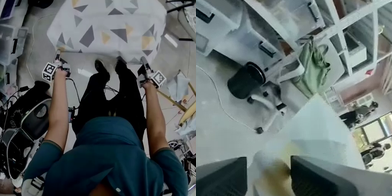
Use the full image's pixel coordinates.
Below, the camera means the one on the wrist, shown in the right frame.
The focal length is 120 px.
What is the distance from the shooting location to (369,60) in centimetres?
166.6

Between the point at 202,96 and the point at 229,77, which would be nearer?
the point at 202,96

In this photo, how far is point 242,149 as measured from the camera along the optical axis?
2.283ft

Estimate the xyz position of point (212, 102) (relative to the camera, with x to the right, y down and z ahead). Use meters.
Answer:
(-0.541, 0.029, 0.654)

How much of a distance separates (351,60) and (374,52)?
35.1 cm

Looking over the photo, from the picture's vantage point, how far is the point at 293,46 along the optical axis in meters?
0.977

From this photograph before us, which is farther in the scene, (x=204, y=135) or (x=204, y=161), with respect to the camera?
(x=204, y=135)

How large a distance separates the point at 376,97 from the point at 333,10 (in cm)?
511.2

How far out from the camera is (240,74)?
798mm

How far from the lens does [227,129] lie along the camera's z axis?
66.5 cm

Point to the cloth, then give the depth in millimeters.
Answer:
(314, 71), 991 millimeters

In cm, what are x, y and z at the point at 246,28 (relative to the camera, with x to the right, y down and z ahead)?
(-29.0, -45.4, 64.4)

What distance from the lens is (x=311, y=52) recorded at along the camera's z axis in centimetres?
86.2

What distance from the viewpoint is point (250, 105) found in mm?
975

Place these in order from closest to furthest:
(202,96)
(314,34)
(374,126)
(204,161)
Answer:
(204,161), (202,96), (314,34), (374,126)

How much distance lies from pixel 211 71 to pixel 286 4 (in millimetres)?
749

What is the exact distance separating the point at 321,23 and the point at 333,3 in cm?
17.9

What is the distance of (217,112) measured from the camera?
0.655m
